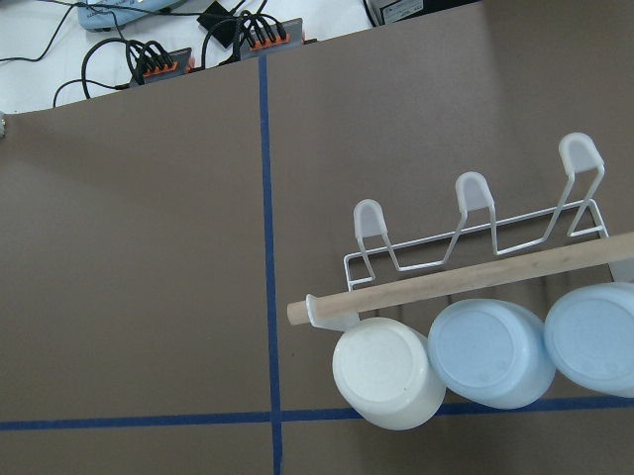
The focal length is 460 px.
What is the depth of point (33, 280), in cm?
55.9
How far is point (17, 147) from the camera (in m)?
0.614
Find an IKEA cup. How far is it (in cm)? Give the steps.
Pixel: (386, 378)
Edge pixels: (340, 392), (427, 359)
Size in pixels = √((427 − 340)² + (392 − 359)²) = 93 px
Physical size ≈ 5.5 cm
Depth = focal length × physical size ÷ size in pixels = 460 × 5.5 ÷ 93 = 27.2 cm
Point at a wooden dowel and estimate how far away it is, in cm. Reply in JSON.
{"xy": [608, 249], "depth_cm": 23.7}
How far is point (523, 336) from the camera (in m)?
0.253
